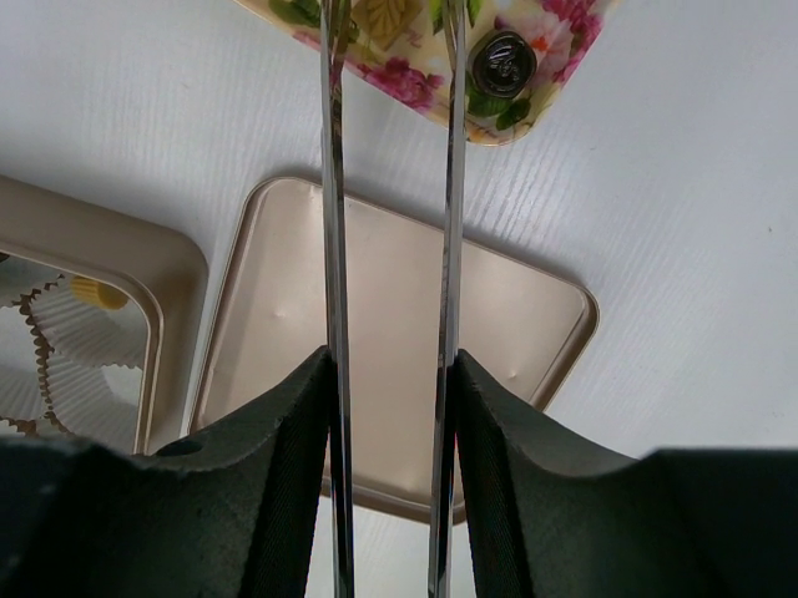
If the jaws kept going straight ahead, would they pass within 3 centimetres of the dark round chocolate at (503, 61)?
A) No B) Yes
A)
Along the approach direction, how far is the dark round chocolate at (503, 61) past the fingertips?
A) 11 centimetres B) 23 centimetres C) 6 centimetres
A)
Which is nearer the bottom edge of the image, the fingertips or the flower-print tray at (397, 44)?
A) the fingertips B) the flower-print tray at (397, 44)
A)
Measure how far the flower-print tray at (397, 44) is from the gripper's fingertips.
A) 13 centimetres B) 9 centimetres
A)
